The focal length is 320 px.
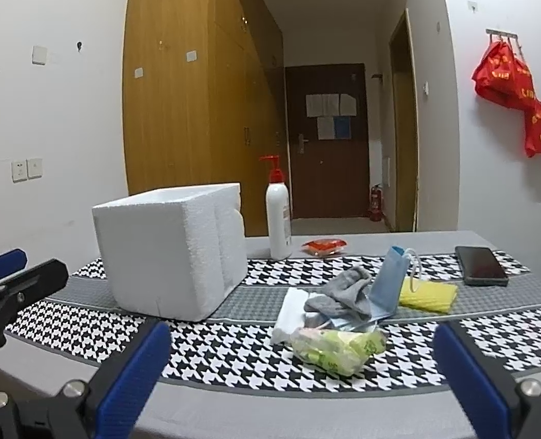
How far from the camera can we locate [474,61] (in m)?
1.161

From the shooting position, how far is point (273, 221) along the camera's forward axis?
59.6cm

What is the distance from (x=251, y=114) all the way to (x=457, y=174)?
1.647 meters

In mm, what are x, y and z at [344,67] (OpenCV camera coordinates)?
(929, -2001, 3707)

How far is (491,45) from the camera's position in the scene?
1090 millimetres

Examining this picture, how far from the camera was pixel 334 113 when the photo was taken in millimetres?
3876

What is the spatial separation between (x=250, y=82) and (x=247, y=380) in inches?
96.83

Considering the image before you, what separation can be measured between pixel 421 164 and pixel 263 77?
1698 mm

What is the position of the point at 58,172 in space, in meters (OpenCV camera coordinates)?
(-1.024, -0.231, 1.249)

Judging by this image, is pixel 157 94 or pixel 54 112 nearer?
pixel 54 112

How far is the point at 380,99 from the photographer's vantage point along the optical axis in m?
3.558

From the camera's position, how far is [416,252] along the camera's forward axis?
578 mm

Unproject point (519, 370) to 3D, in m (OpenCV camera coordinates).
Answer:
(0.245, 0.151, 0.212)

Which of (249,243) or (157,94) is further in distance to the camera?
(157,94)

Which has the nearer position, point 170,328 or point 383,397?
point 383,397

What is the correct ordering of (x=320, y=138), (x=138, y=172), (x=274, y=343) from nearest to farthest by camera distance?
(x=274, y=343)
(x=138, y=172)
(x=320, y=138)

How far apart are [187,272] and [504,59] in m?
1.598

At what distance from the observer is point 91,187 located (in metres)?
1.491

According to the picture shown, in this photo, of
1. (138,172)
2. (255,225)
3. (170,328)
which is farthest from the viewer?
(255,225)

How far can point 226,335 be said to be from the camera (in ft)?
1.196

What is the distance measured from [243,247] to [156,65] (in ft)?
5.185

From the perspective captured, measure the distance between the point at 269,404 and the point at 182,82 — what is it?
1728 mm

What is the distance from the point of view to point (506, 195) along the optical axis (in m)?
1.262
